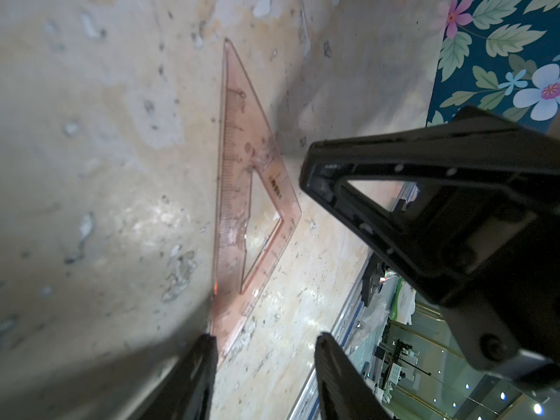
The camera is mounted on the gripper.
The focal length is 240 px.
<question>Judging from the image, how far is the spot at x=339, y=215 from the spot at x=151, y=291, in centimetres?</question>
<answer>I get 7 centimetres.</answer>
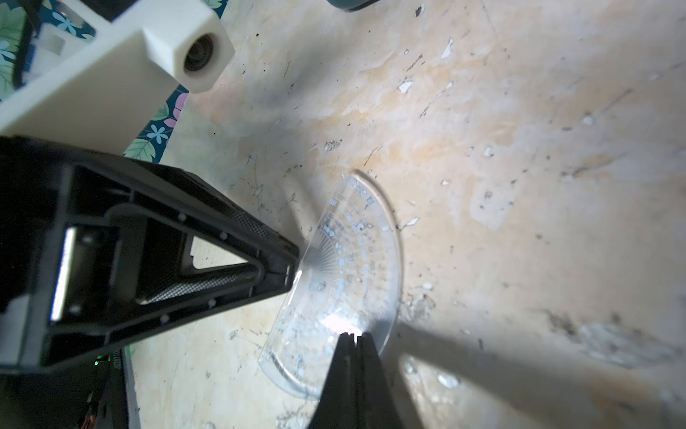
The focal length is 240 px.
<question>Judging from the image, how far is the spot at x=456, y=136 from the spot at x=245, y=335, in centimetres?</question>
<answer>I get 15 centimetres.</answer>
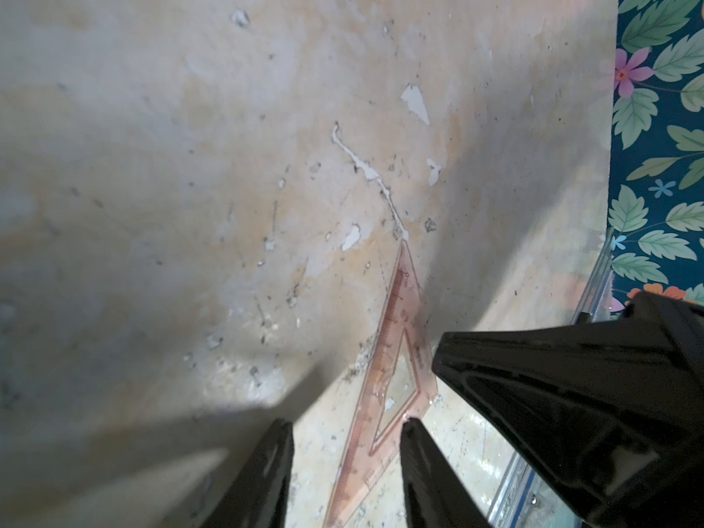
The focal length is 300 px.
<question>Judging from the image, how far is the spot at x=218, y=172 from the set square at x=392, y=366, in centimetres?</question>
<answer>I get 10 centimetres.</answer>
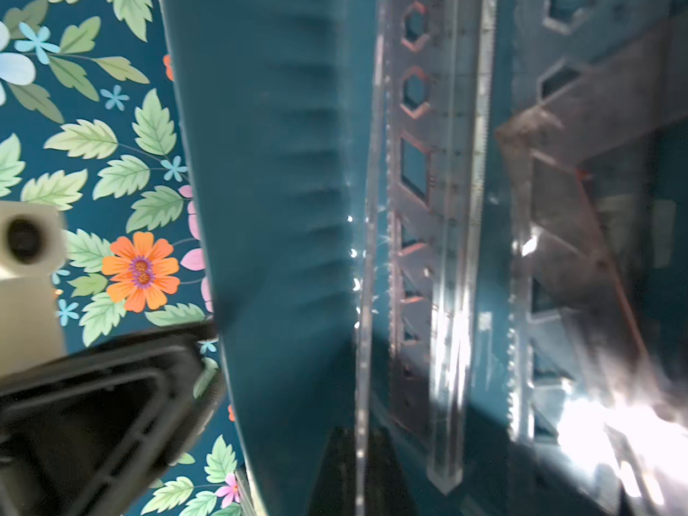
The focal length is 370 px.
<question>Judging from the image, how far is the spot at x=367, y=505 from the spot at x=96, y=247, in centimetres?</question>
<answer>I get 54 centimetres.</answer>
